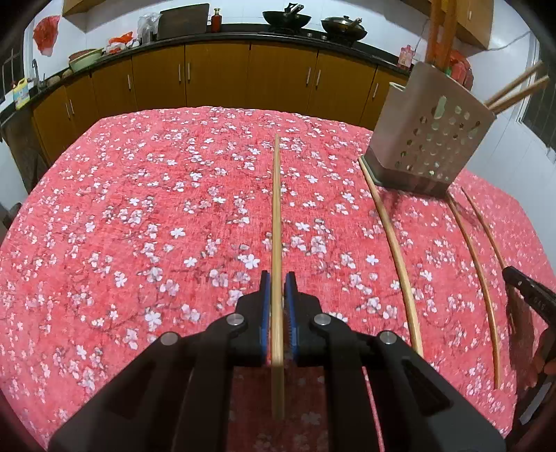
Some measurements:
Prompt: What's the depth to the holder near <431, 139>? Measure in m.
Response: Roughly 0.160 metres

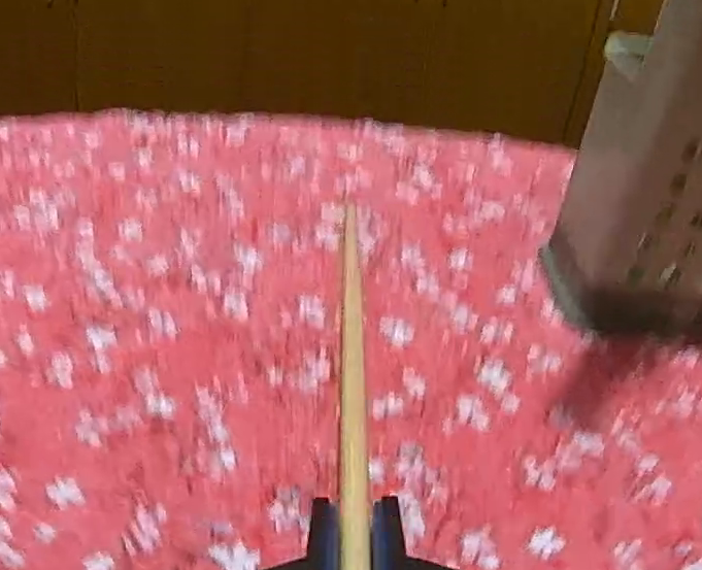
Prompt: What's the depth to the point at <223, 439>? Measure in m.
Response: Roughly 0.189 metres

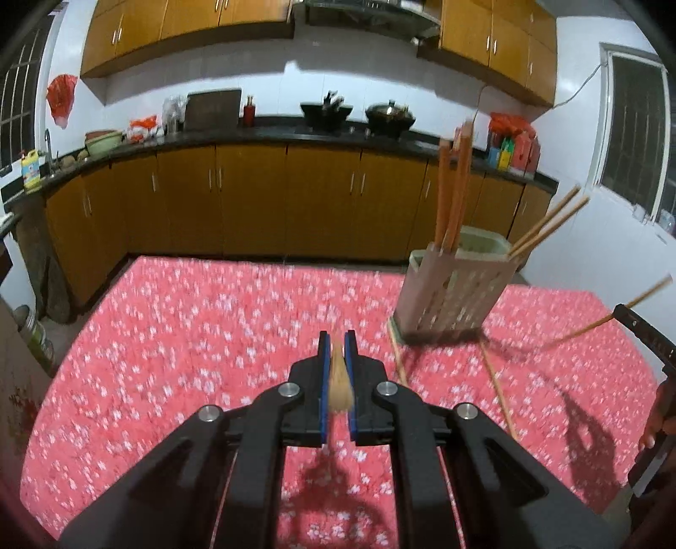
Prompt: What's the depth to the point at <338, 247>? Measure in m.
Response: Roughly 1.523 metres

